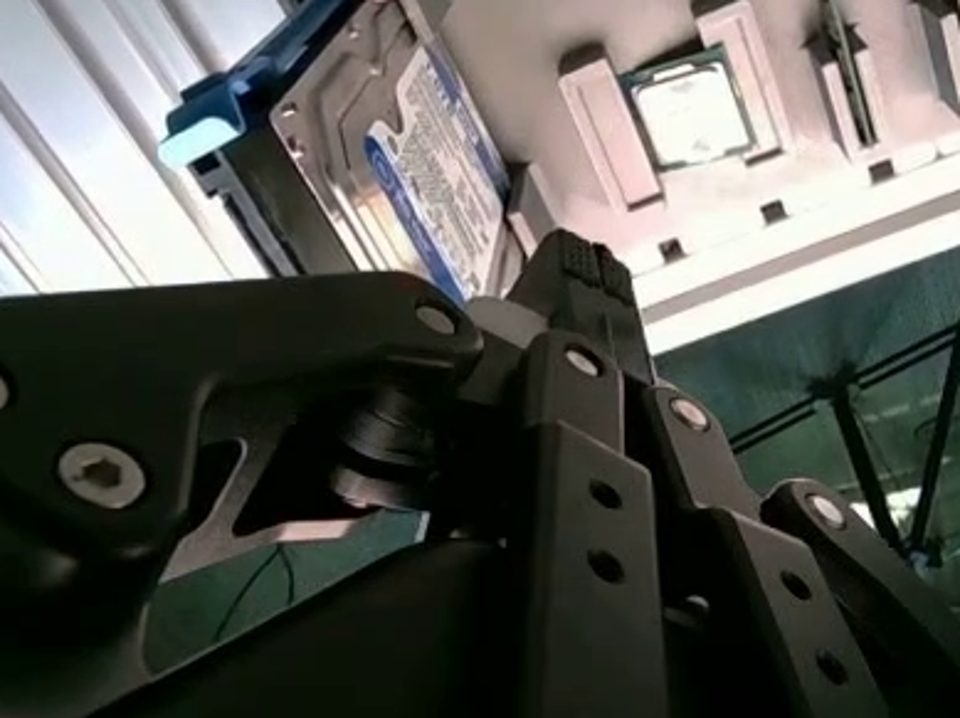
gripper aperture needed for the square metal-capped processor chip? 33 mm, roughly.
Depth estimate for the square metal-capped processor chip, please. It's roughly 323 mm from the lens.
